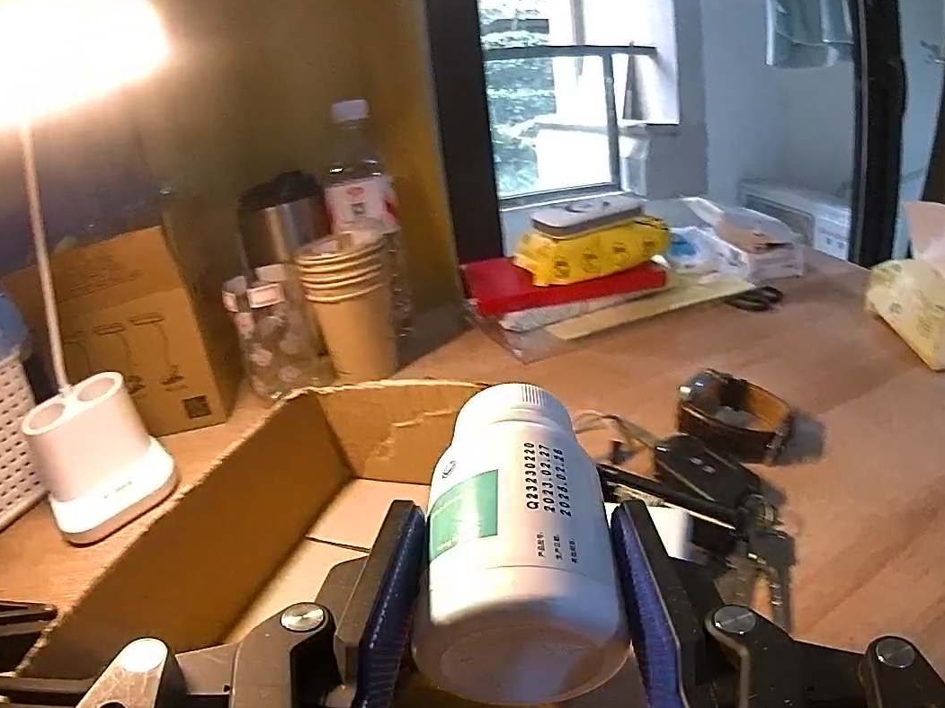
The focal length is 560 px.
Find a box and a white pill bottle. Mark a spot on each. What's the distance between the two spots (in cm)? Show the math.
Box: pixel (131, 317), depth ≈ 34.9 cm
White pill bottle: pixel (521, 613), depth ≈ 8.3 cm
Difference in the image plane ≈ 30.5 cm
Depth difference = 34.9 - 8.3 = 26.6 cm
Straight-line distance = √(difference in the image plane² + depth difference²) = √(30.5² + 26.6²) = 40.5 cm
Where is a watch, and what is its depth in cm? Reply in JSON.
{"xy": [706, 393], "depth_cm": 31.9}
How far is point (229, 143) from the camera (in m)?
0.434
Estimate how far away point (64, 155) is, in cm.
34.3
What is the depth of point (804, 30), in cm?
142.0
